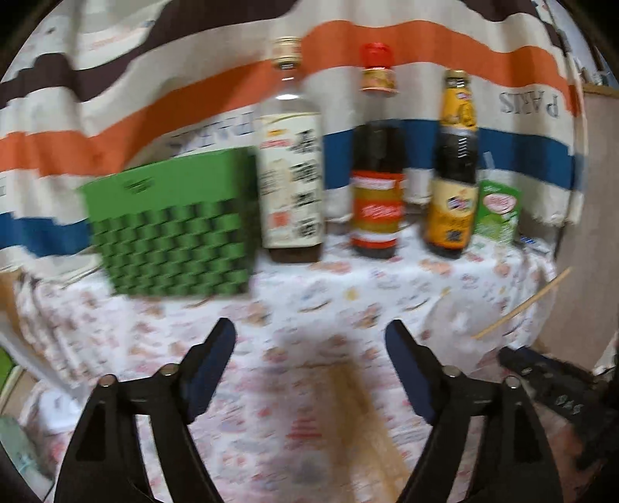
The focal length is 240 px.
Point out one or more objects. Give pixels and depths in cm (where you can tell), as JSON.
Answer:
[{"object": "leaning chopstick", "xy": [522, 306]}, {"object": "green woven basket", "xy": [170, 228], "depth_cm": 17.9}, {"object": "green carton", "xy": [497, 209], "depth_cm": 24.4}]

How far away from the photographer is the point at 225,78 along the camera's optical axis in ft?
0.722

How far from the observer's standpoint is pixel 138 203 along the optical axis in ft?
0.540

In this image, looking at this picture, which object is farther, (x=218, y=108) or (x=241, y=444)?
(x=218, y=108)

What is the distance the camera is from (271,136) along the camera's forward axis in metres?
0.203

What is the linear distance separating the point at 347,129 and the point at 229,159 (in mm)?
141

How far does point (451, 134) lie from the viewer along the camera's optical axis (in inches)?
8.18

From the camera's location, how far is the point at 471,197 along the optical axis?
0.749 ft

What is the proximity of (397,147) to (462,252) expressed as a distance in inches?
6.36

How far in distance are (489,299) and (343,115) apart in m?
0.326

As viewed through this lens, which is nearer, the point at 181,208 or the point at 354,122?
the point at 181,208

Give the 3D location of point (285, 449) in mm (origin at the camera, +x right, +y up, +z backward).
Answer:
(-24, -200, -188)

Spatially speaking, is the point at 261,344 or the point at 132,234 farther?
the point at 261,344

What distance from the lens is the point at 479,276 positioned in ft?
0.846

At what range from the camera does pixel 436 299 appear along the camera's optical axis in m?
0.270

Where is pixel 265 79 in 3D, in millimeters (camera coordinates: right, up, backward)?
(-55, 233, -243)

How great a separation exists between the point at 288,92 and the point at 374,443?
36.9 centimetres

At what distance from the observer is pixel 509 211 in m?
0.232
